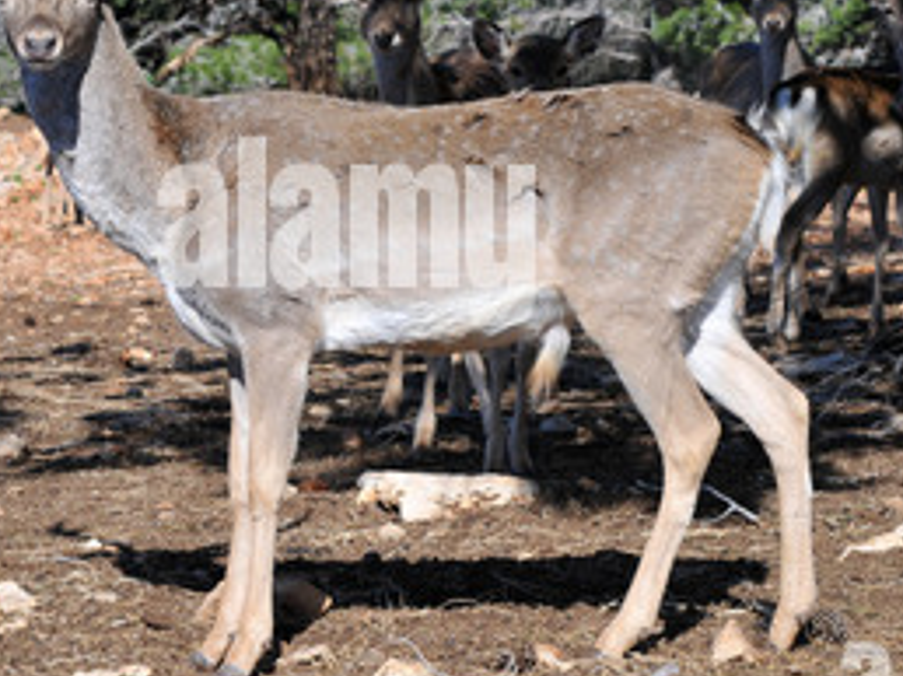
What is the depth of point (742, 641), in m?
5.23
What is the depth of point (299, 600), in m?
5.73
